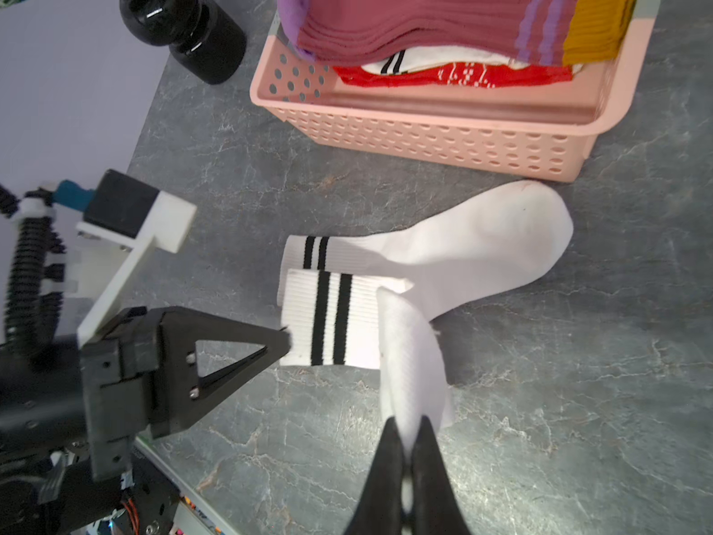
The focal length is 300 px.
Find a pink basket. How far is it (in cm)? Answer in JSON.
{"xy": [522, 130], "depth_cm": 17.7}
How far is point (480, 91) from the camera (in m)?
0.279
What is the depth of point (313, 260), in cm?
31.5
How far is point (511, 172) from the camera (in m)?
0.250
